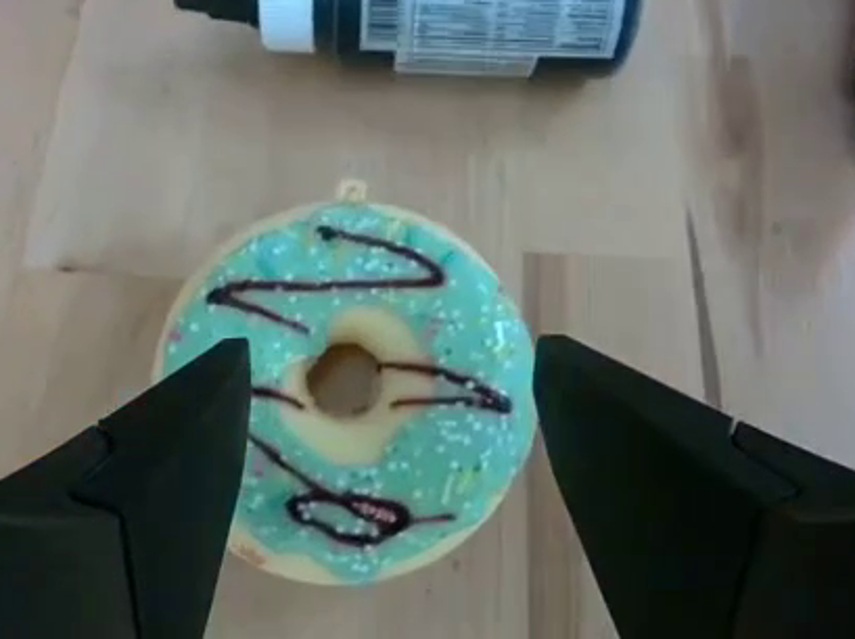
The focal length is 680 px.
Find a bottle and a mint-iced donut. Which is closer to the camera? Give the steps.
Bottle: pixel (423, 3), depth ≈ 16.7 cm
Mint-iced donut: pixel (373, 485), depth ≈ 12.9 cm
Depths: 12.9 < 16.7
Closer to the camera: mint-iced donut
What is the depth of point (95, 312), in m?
0.175
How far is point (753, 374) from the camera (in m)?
0.166
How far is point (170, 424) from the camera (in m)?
0.074
